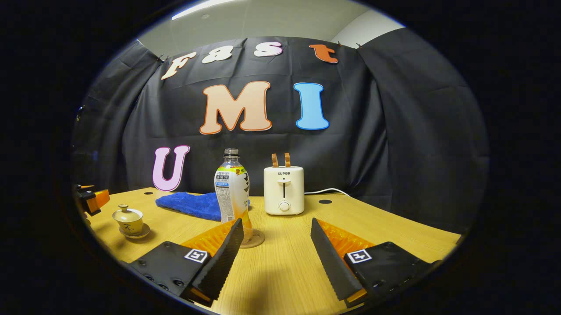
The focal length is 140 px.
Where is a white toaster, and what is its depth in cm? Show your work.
Pixel: (283, 178)
Endpoints: (264, 190), (303, 190)
Size in the image = 303 - 264 = 39 px
Real size ≈ 12.4 cm
Depth = focal length * real size / size in the image = 140 * 12.4 / 39 = 44.5 cm
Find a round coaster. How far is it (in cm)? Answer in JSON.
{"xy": [257, 237], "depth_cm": 27.5}
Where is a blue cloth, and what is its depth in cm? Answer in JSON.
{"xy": [199, 206], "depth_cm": 40.0}
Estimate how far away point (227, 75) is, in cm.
64.5
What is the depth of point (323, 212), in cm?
43.9
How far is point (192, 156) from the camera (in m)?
0.690
